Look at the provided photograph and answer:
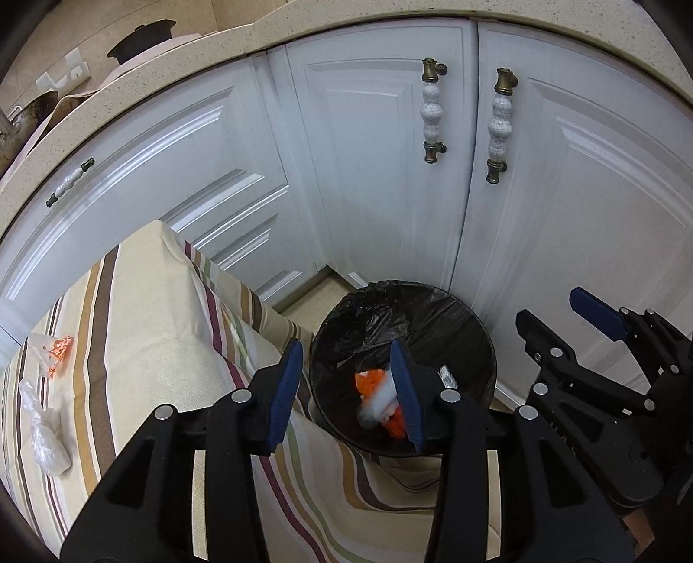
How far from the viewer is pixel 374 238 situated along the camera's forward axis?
0.517m

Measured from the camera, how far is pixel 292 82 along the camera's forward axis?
376 millimetres

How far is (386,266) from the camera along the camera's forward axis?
54.4 cm

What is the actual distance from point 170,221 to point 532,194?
577mm

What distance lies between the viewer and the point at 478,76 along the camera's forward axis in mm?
175

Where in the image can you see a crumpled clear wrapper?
[46, 438]

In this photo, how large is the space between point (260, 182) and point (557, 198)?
0.531 metres

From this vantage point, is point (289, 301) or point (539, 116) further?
point (289, 301)

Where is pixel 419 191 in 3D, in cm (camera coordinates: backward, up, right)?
(-34.1, 12.1, 9.8)

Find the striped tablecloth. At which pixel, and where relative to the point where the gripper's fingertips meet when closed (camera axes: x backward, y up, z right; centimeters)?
(152,325), offset (-2.9, 0.1, -14.6)

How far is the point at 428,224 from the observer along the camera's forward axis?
370 millimetres

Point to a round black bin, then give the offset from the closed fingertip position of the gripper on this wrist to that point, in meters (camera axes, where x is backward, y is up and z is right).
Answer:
[472, 342], offset (-0.241, -0.062, 0.192)

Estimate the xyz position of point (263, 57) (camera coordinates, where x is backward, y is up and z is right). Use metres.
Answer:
(-0.357, 0.421, -0.159)

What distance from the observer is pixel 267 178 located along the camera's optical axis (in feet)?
1.746

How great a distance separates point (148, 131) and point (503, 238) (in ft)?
1.832

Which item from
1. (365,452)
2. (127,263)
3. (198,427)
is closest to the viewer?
(198,427)

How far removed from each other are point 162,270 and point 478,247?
364mm

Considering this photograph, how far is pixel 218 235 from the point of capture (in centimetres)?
52.3

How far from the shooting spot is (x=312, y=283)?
84.2 cm

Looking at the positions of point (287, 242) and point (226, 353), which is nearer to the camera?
point (226, 353)
